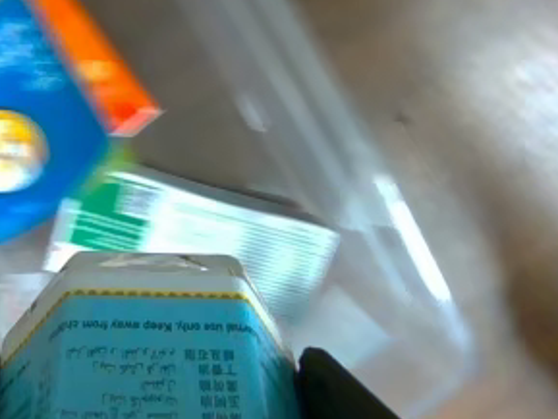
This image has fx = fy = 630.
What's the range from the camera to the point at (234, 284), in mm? 84 millimetres.
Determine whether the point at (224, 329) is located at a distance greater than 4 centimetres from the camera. Yes.
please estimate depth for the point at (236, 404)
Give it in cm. 7.2 centimetres.
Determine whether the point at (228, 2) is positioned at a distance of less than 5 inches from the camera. No.
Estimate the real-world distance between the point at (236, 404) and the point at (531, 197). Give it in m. 0.333 metres.
